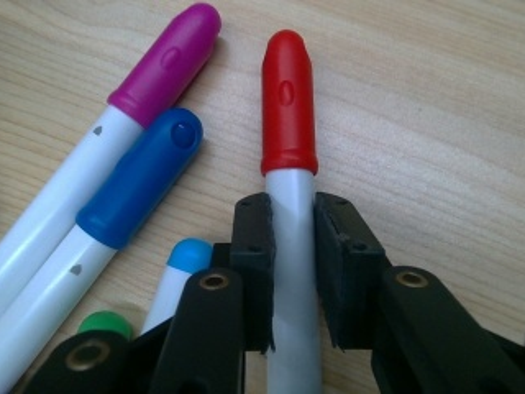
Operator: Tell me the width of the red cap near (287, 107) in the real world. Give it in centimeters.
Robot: 1.3 centimeters
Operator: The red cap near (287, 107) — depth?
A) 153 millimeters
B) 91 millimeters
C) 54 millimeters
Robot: B
